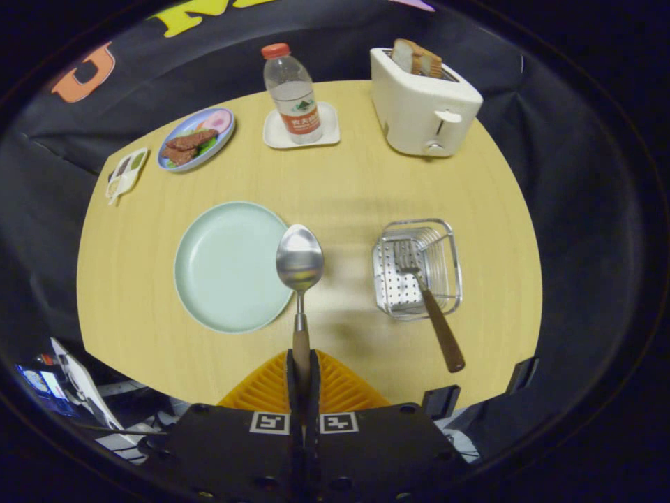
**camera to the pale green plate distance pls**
roughly 30.4 centimeters

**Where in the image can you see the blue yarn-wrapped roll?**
I can't see the blue yarn-wrapped roll here.

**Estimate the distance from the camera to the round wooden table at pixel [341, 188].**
roughly 32.8 centimeters

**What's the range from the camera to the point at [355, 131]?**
roughly 35.2 centimeters

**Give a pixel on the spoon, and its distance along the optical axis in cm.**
[299, 265], 17.2 centimeters

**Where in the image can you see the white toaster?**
[420, 104]

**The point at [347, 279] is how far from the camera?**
roughly 29.4 centimeters

